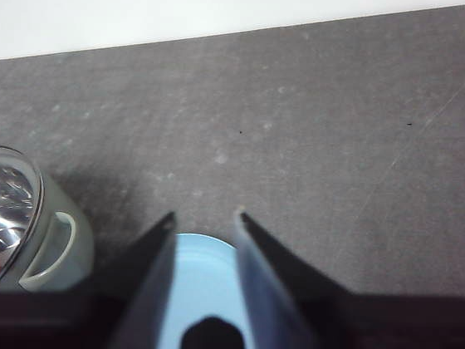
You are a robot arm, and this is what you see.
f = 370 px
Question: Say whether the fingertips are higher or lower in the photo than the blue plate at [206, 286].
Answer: Higher.

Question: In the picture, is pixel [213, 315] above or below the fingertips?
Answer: Below.

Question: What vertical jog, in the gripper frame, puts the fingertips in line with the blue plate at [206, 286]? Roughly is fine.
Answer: Down 21 cm.

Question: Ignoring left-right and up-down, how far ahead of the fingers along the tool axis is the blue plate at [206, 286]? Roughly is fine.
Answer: 20 cm.

